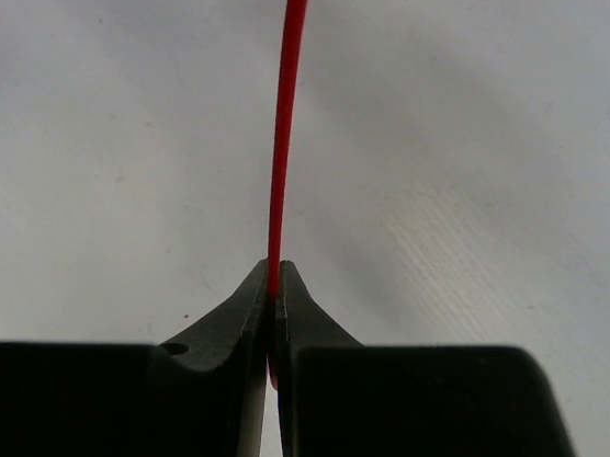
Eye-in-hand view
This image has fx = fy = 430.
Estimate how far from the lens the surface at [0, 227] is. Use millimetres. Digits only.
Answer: 337
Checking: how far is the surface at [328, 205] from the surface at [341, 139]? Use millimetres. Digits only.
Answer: 45
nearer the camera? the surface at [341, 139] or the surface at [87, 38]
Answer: surface at [341, 139]
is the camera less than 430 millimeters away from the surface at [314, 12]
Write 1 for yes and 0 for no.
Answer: 1
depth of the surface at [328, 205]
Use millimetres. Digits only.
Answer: 287
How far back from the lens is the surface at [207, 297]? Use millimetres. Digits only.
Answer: 300
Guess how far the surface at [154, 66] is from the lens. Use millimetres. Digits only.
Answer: 318
